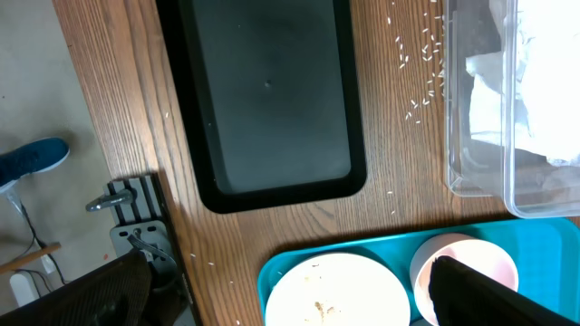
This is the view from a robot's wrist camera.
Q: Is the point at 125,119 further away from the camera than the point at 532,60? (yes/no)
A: yes
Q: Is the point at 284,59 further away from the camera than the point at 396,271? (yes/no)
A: no
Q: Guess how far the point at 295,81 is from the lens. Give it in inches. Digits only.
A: 13
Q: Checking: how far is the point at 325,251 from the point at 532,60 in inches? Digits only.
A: 12
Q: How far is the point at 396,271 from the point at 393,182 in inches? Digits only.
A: 5
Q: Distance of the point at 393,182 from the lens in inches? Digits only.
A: 14
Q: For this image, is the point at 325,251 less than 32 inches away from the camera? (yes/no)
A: yes
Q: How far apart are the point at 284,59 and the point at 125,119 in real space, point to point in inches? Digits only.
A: 8
